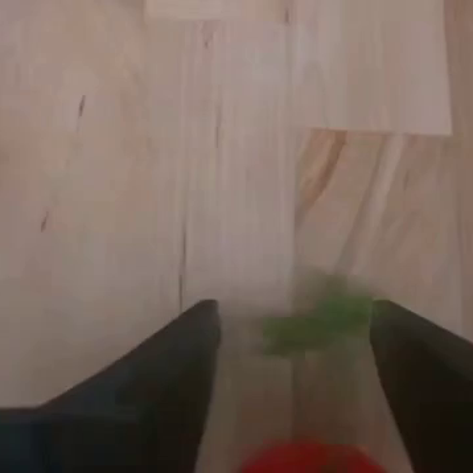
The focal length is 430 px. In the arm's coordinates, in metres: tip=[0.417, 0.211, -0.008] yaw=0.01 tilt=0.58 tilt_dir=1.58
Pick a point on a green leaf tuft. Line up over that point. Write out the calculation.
Green leaf tuft: at (319, 321)
Going straight down, the gripper lands at: (301, 313)
Error right in the picture ≈ 0.005 m
Error up in the picture ≈ -0.002 m
Picture right, in the arm's axes = (cos(yaw), sin(yaw)) = (cos(0.01), sin(0.01)) = (1.000, 0.010)
Picture up, in the arm's axes = (-sin(yaw), cos(yaw)) = (-0.010, 1.000)
Move = error right · picture right + error up · picture up = 0.005 · (1.000, 0.010) + (-0.002) · (-0.010, 1.000) = (0.005, -0.002) m
Goal = tip + move = (0.417, 0.211) + (0.005, -0.002) = (0.422, 0.209) m
Distance to move = √(0.005² + (-0.002)²) = 0.005 m
Lined up before moving (within 0.02 m)? 0.005 < 0.02, so yes
